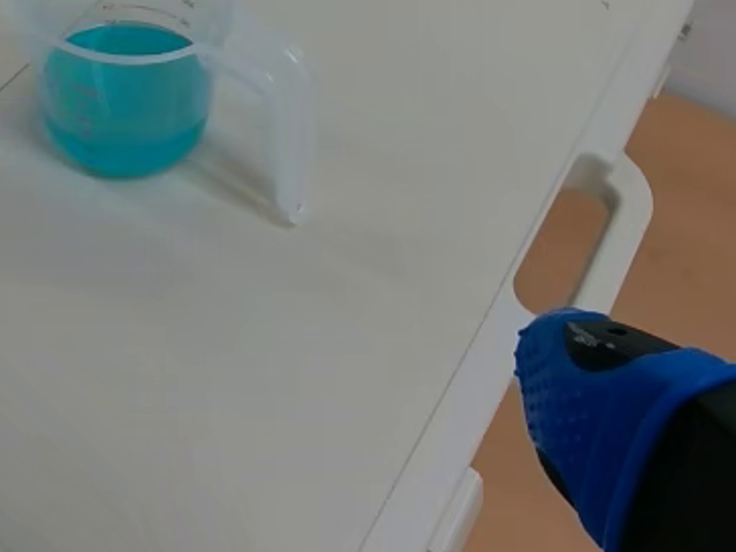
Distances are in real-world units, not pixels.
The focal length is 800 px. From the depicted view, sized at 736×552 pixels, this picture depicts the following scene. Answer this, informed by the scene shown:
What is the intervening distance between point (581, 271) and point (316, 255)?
15.2 centimetres

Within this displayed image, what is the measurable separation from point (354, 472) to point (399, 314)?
0.079m

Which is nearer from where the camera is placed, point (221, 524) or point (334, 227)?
point (221, 524)

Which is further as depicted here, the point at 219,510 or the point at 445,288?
the point at 445,288

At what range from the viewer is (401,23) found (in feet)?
1.540

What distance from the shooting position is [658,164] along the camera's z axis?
2.345 feet

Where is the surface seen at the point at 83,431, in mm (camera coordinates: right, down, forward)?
(-115, 63, 307)

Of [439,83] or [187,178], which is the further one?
[439,83]

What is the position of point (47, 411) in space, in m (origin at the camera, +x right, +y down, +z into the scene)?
(-0.131, 0.055, 0.308)

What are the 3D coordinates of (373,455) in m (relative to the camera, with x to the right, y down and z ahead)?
(0.002, 0.076, 0.332)

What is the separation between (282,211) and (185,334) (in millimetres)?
81

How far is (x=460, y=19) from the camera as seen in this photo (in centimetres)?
48.1

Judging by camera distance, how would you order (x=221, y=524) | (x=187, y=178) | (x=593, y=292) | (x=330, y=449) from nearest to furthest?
(x=221, y=524), (x=330, y=449), (x=187, y=178), (x=593, y=292)

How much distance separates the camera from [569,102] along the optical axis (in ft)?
1.531

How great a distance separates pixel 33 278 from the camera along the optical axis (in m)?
0.336

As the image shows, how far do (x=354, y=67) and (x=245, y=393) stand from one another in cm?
20.3

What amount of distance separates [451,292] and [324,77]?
141 mm

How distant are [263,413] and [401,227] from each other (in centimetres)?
12.1

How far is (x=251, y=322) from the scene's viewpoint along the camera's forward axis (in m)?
0.350

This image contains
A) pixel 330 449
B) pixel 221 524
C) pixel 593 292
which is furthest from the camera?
pixel 593 292

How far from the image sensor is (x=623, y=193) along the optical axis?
1.490 ft

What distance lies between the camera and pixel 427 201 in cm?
40.8

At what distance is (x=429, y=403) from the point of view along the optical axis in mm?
351
